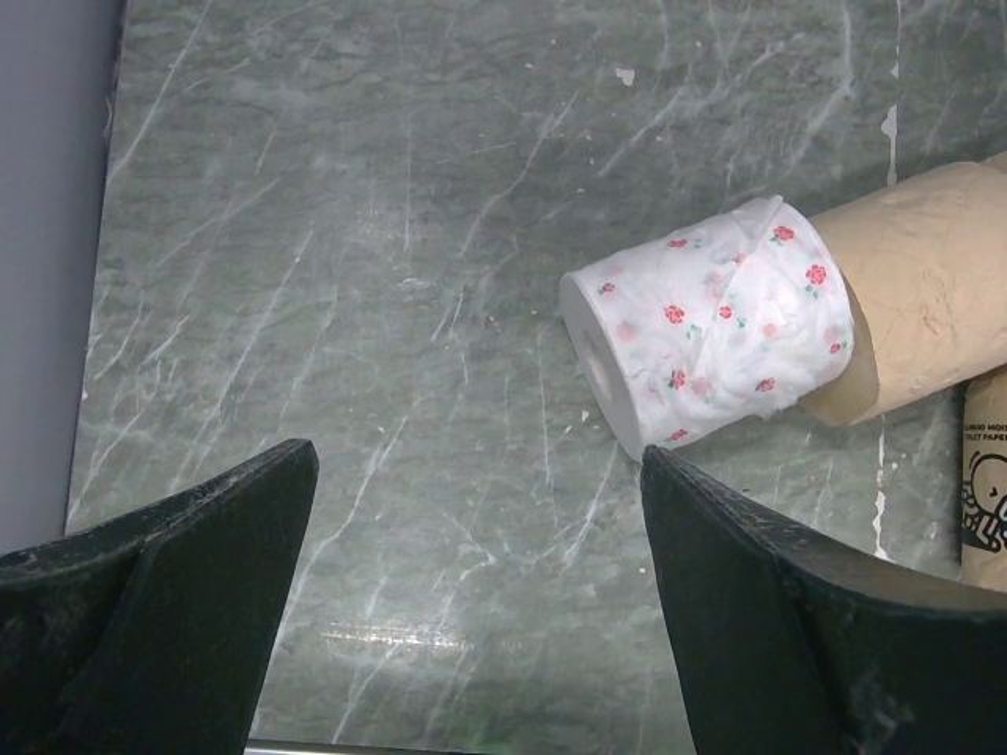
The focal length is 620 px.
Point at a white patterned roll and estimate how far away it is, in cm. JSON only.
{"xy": [708, 338], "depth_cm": 28.5}
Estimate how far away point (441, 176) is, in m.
0.390
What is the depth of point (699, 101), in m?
0.398
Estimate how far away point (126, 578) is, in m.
0.075
